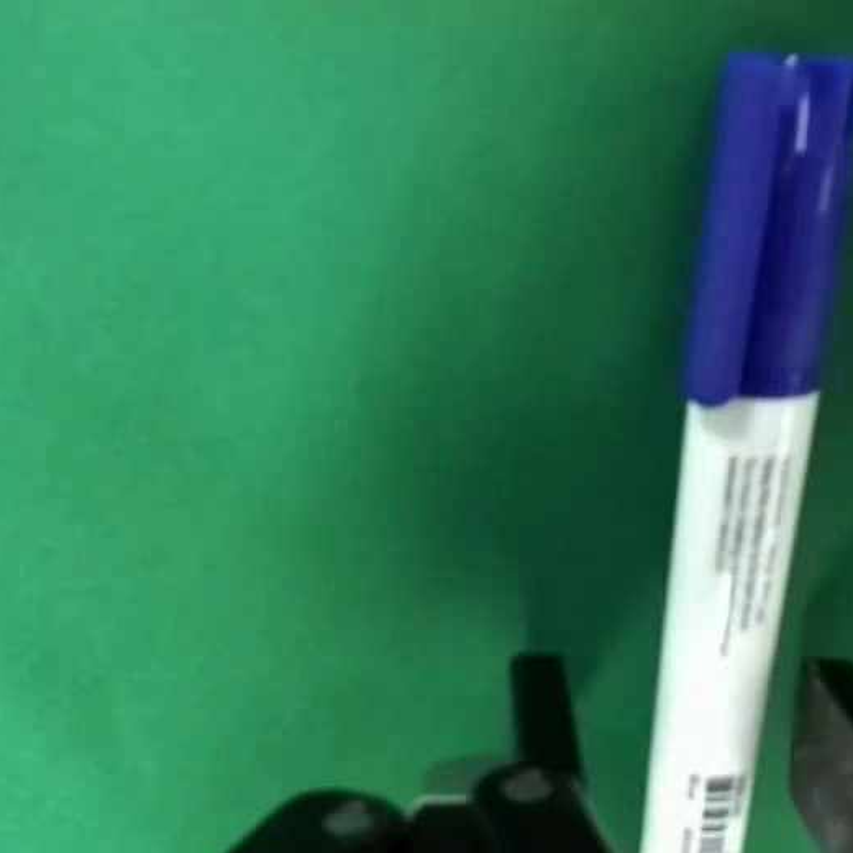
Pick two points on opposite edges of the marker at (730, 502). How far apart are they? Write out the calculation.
Physical span: about 1.5 cm
Edges: (679, 494), (798, 513)
Apparent span = sqrt((798 - 679)^2 + (513 - 494)^2) = 121 px
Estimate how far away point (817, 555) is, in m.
0.169
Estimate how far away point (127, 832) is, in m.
0.192
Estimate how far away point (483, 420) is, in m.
0.159
